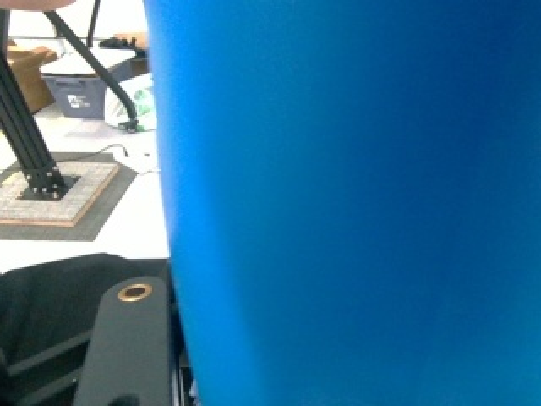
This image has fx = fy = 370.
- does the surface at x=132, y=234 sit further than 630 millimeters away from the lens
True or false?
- true
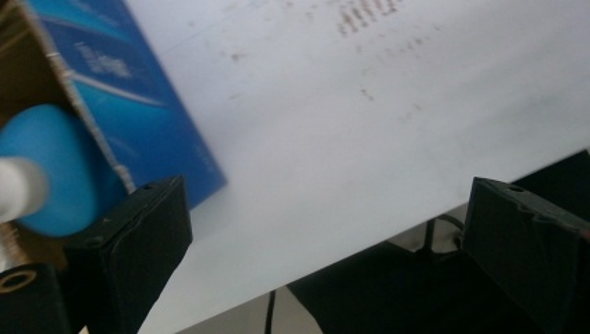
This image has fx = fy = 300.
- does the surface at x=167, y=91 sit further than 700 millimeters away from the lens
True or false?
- false
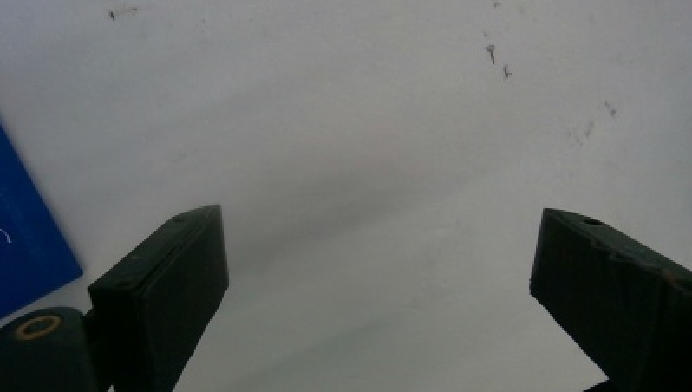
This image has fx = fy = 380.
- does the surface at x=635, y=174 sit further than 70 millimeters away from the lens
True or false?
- true
